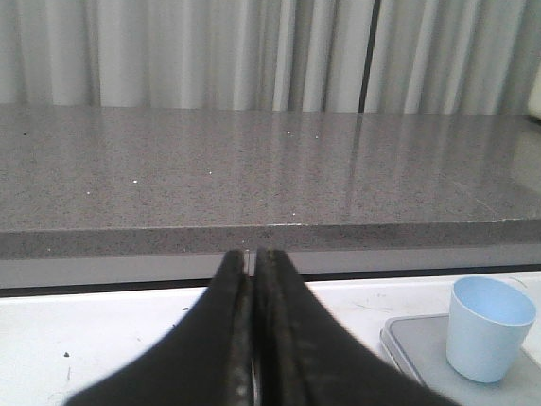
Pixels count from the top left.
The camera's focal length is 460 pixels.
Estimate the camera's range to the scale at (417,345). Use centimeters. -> 52.0 centimeters
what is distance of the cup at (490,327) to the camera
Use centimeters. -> 44.1 centimeters
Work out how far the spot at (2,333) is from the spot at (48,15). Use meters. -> 0.761 meters
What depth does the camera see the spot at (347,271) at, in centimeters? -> 69.2 centimeters
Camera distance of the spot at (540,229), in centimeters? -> 71.0 centimeters
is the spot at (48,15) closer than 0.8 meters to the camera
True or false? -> False
